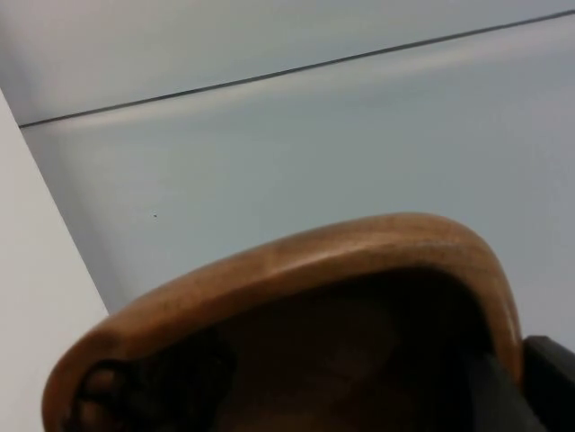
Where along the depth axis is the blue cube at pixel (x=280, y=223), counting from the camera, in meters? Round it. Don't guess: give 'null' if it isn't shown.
null
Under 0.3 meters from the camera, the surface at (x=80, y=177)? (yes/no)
no
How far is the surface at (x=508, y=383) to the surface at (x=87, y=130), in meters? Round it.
0.50
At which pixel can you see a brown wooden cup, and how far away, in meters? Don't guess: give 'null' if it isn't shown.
(x=296, y=342), 0.13 meters
